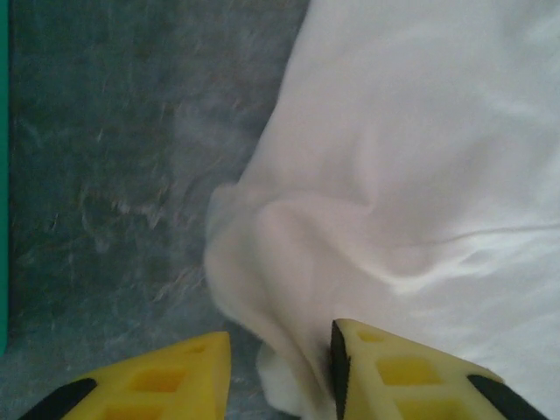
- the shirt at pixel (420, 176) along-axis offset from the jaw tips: 3 in.
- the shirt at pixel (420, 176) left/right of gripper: Right.
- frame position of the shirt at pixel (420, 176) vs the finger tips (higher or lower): Higher.
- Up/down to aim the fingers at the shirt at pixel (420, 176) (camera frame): Up.
